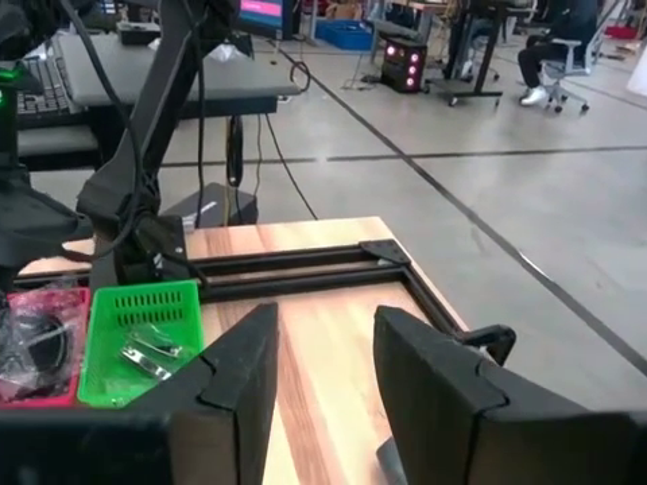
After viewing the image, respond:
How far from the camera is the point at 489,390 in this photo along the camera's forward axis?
66 millimetres

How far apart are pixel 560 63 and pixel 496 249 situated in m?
2.911

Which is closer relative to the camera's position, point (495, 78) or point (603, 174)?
point (603, 174)

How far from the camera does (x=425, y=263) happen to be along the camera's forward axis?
2.218 metres

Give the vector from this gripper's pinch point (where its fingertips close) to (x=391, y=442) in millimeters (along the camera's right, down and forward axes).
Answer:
(59, 159, 285)

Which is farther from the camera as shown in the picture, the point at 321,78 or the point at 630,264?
the point at 321,78

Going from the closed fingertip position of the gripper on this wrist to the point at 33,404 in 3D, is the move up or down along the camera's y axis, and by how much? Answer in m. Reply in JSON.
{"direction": "down", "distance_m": 0.123}

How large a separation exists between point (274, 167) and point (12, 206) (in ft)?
8.763

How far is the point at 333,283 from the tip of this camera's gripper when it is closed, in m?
0.514

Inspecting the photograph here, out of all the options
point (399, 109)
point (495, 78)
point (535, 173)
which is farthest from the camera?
point (495, 78)

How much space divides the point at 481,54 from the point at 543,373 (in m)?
4.185

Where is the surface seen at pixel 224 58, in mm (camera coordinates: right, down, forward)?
(-252, -465, 1091)

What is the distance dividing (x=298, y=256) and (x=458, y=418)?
58.5 centimetres

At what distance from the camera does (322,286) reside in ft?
2.022

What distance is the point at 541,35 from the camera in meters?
4.387

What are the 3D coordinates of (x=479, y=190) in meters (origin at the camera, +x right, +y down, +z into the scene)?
(1.016, -0.342, 2.994)

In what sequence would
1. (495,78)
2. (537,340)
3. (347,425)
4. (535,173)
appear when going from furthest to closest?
(495,78)
(535,173)
(537,340)
(347,425)

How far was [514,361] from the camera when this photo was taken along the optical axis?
1.748 m

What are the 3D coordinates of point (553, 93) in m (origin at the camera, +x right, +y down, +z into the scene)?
(2.343, -1.529, 4.714)

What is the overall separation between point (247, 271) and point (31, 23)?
0.394 m

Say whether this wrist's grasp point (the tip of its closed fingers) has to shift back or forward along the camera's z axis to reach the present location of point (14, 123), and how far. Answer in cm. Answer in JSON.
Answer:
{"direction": "forward", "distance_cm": 20.5}

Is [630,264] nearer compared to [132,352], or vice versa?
[132,352]

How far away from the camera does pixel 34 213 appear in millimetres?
308

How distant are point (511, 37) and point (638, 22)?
1.513 metres

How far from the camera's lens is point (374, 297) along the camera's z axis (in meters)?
0.620

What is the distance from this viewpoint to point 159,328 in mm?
509

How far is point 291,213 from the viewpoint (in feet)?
8.100
